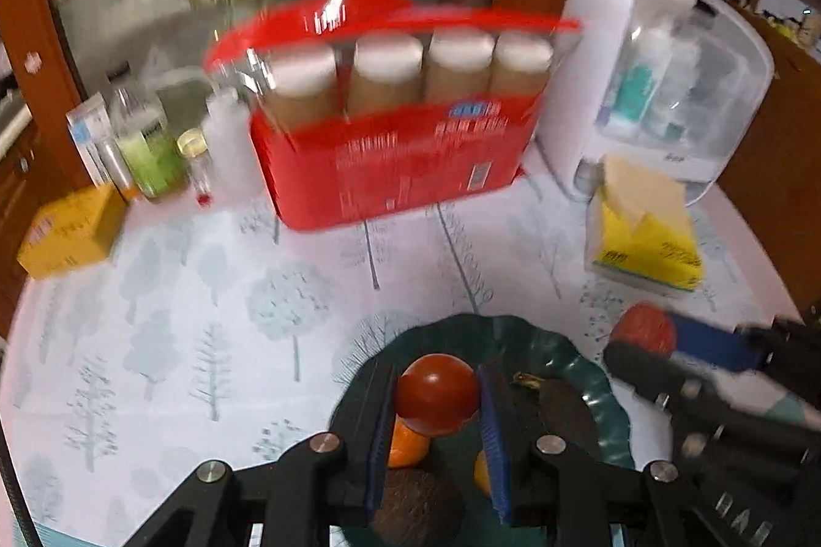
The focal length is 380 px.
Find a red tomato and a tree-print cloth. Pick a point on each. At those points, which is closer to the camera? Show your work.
Red tomato: at (438, 392), depth ≈ 10.7 cm
Tree-print cloth: at (220, 334), depth ≈ 31.5 cm
Comparison: 10.7 < 31.5
Answer: red tomato
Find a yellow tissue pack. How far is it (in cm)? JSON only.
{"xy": [638, 224], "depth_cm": 34.0}
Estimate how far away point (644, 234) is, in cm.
34.1
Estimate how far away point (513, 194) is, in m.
0.444
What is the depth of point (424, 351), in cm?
30.3
